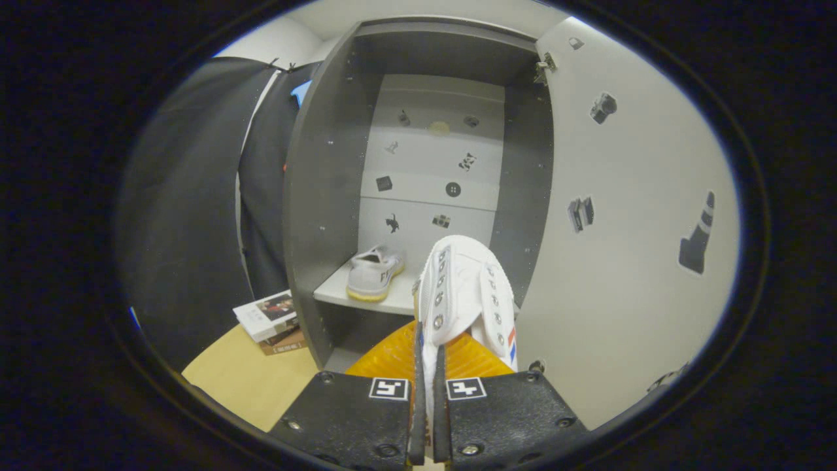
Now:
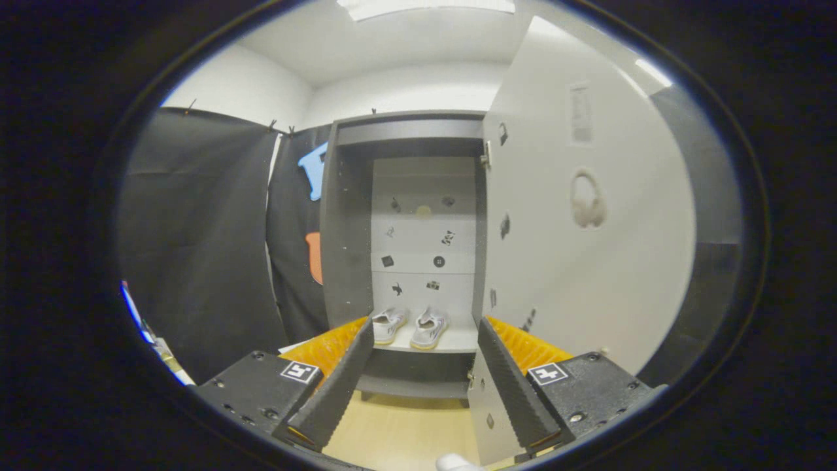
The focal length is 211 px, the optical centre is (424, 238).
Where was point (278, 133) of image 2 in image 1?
[277, 70]
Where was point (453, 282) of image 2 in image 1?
[468, 219]
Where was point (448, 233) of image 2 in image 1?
[469, 156]
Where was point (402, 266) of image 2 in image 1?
[403, 192]
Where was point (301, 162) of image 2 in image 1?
[294, 91]
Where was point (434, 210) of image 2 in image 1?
[453, 129]
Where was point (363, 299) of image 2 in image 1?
[344, 234]
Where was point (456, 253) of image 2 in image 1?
[476, 182]
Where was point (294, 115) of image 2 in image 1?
[298, 56]
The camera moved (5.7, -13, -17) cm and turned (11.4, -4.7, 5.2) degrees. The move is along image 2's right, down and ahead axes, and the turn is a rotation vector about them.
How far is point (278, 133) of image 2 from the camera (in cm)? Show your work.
Match in image 1: (277, 70)
Lens distortion: too large to triangulate
Depth by eye ≈ 87.3 cm
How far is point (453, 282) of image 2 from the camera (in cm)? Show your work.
Match in image 1: (468, 219)
Lens distortion: small
Without the rotation = (468, 219) rotated by (-11.4, 4.7, -5.2) degrees = (486, 256)
Parallax in x = 486 − 453 = 33 px
Pixels from centre = 486 − 424 = 62 px
Depth = (focal length × move right − pixels from centre × move ahead) ÷ parallax = (211 × 5.7 − 62 × (-17)) ÷ 33 = (1202.7 − (-1054)) ÷ 33 = 2256.7 ÷ 33 = 68.4 cm
